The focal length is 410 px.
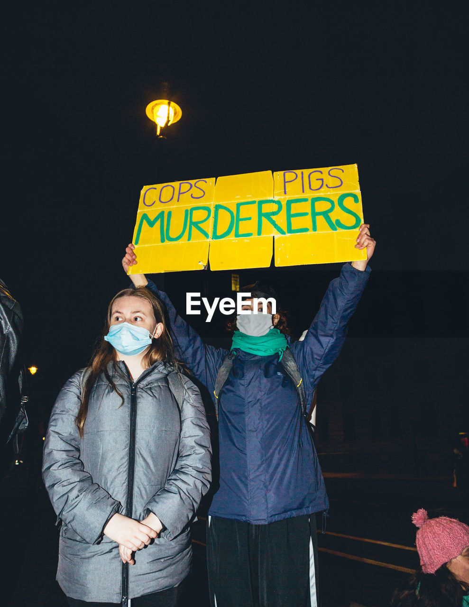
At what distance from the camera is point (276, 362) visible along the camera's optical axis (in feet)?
9.88

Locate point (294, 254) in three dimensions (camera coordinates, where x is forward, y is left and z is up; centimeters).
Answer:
(327, -47, 39)

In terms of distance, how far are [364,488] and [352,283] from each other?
49.0 feet

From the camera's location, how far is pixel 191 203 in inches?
145

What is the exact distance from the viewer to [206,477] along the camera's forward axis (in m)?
2.28

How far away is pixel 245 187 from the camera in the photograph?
12.0 feet

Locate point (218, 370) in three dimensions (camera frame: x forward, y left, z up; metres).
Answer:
(3.12, 0.12, -0.50)

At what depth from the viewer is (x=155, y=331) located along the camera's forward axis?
9.43 feet

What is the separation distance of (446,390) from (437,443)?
10.1 feet

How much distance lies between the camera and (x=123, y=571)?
6.74 feet

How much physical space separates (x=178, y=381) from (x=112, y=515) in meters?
0.84

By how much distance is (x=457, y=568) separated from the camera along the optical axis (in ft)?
8.21

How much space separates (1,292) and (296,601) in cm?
250

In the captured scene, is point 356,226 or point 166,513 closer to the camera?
point 166,513

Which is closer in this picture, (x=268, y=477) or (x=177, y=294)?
(x=268, y=477)

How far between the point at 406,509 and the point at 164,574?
9862 mm

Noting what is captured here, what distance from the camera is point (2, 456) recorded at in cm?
260

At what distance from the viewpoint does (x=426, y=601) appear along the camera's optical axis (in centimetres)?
242

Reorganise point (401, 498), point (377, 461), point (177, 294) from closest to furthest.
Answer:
point (401, 498) < point (177, 294) < point (377, 461)

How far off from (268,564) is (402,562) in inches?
166

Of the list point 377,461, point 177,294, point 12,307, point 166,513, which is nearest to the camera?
point 166,513

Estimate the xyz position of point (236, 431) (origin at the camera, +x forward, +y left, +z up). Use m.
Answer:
(2.76, -0.02, -0.86)

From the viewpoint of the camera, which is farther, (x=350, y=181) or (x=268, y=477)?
(x=350, y=181)
